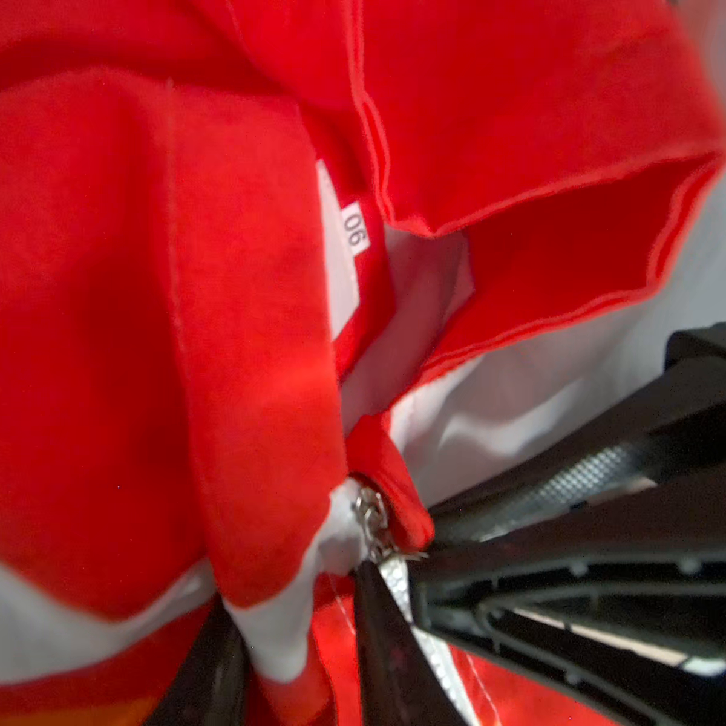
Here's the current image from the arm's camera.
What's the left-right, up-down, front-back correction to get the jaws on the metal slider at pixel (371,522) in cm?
1.3 centimetres right, 1.7 centimetres up and 0.2 centimetres forward
